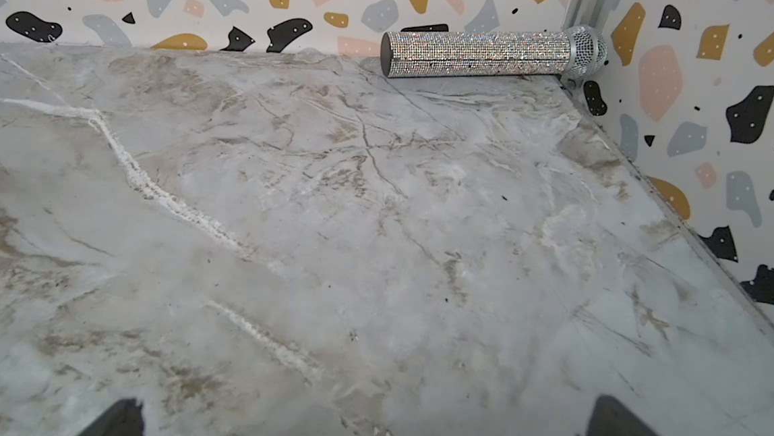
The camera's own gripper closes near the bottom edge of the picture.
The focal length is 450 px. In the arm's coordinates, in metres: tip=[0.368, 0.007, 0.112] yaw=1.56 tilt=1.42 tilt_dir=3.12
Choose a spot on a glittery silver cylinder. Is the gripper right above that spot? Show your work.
Glittery silver cylinder: pixel (486, 54)
Spot straight below the gripper: below the picture
Gap right in the picture ≈ 0.120 m
Gap up in the picture ≈ 0.347 m
Picture right, in the arm's axes = (cos(yaw), sin(yaw)) = (cos(1.56), sin(1.56)) = (0.011, 1.000)
Picture up, in the arm's axes = (-sin(yaw), cos(yaw)) = (-1.000, 0.011)
Move = gap right × picture right + gap up × picture up = 0.120 × (0.011, 1.000) + 0.347 × (-1.000, 0.011) = (-0.346, 0.124) m
New position = tip + move = (0.368, 0.007) + (-0.346, 0.124) = (0.022, 0.131) m
Distance to move = √((-0.346)² + 0.124²) = 0.368 m
Lined up (within 0.02 m)? 0.368 ≥ 0.02, so no
